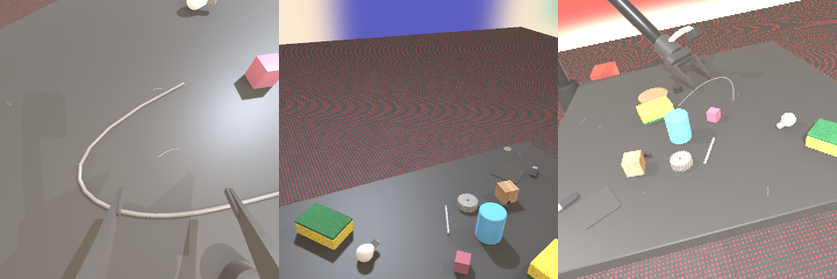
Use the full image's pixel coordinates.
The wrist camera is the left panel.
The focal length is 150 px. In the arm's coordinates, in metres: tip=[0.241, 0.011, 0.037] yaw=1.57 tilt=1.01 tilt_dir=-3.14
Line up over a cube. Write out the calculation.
Cube: at (265, 70)
Where the gripper would land if lowered straight down: (170, 193)
Gap right in the image ≈ 0.104 m
Gap up in the image ≈ 0.121 m
Image right, in the arm's axes = (cos(yaw), sin(yaw)) = (cos(1.57), sin(1.57)) = (0.001, 1.000)
Image up, in the arm's axes = (-sin(yaw), cos(yaw)) = (-1.000, 0.001)
Move = gap right · image right + gap up · image up = 0.104 · (0.001, 1.000) + 0.121 · (-1.000, 0.001) = (-0.121, 0.104) m
Target = tip + move = (0.241, 0.011) + (-0.121, 0.104) = (0.120, 0.115) m
Distance to move = √((-0.121)² + 0.104²) = 0.160 m
Lined up already (within 0.02 m)? 0.160 ≥ 0.02, so no
